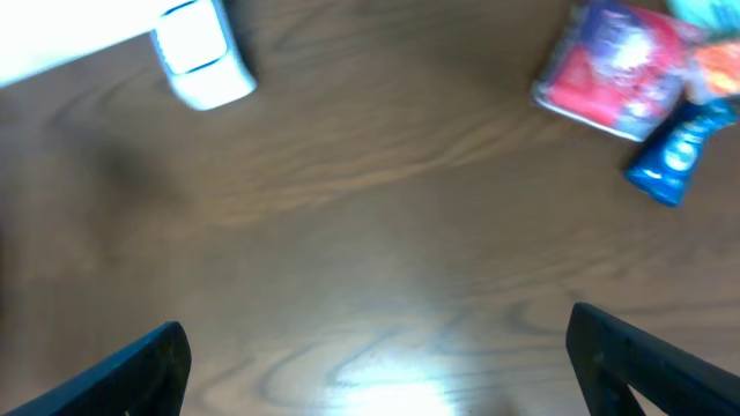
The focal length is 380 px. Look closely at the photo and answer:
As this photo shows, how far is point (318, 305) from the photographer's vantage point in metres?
0.489

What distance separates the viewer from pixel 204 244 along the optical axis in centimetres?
53.3

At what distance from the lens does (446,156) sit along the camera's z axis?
1.582 ft

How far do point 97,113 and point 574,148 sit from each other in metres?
0.707

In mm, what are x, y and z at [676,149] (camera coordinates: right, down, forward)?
(331, -61, 396)

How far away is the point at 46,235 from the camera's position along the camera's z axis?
58.9 cm

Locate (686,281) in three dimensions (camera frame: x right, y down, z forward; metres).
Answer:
(0.354, 0.083, 0.412)

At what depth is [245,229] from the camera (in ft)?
1.716

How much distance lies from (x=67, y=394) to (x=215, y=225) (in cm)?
49.9

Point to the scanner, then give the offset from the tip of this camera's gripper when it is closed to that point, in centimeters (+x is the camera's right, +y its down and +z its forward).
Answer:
(204, 52), offset (-21.2, -23.6, 39.2)

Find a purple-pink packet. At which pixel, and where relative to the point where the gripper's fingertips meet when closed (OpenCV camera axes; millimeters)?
(620, 69), offset (272, -181, 303)

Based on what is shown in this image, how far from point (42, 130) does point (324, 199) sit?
51.1cm

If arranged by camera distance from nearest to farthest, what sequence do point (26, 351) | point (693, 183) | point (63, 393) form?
point (63, 393) < point (693, 183) < point (26, 351)

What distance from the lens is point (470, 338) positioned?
447 millimetres

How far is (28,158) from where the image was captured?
24.27 inches

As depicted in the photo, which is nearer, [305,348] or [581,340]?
[581,340]

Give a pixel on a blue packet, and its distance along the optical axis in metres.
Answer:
[670, 162], 0.399 metres

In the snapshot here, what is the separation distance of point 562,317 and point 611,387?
39.9 centimetres

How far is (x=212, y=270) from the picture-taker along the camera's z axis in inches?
20.65

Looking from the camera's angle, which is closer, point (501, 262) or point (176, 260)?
point (501, 262)
